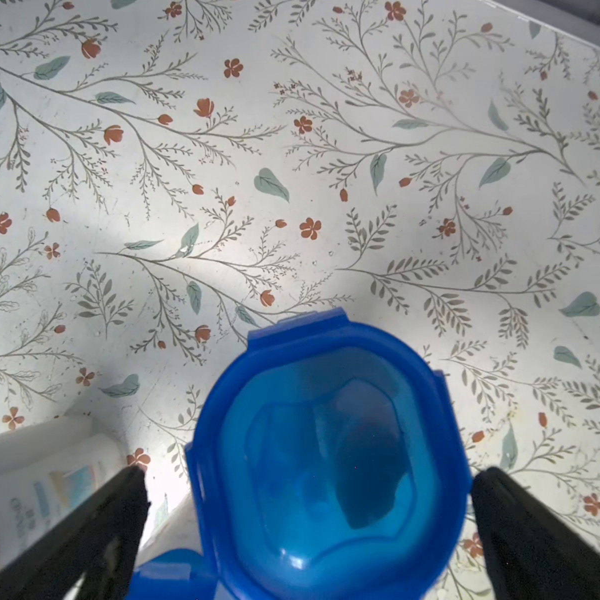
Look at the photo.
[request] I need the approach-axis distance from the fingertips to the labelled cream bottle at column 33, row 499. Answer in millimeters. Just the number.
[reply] 37
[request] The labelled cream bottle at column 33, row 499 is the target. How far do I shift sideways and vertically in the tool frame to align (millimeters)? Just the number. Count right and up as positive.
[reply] -133, -62
